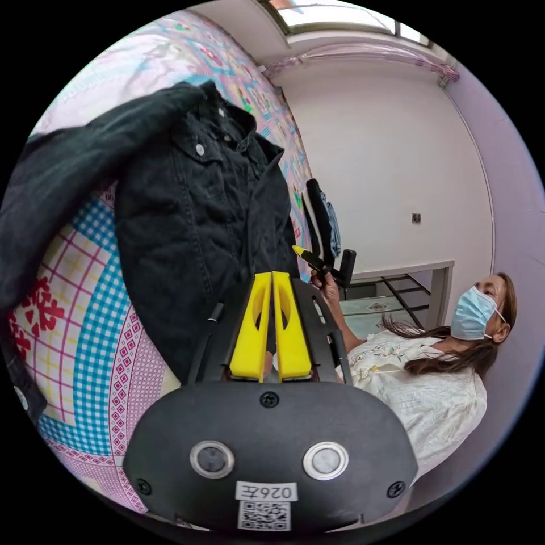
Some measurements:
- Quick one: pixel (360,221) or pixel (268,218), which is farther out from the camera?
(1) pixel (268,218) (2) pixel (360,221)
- (2) pixel (360,221)
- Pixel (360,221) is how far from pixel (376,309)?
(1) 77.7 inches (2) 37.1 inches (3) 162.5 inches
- (1) 77.7 inches
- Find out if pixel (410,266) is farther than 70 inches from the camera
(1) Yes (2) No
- (2) No
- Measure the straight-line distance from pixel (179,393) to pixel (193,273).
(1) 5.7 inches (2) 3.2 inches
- (1) 5.7 inches
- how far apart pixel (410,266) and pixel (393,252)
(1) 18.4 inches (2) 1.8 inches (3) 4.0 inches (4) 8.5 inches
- (4) 8.5 inches
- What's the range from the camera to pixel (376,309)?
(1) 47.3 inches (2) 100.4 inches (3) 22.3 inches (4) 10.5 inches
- (2) 100.4 inches
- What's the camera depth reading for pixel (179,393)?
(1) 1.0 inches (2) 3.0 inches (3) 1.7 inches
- (3) 1.7 inches
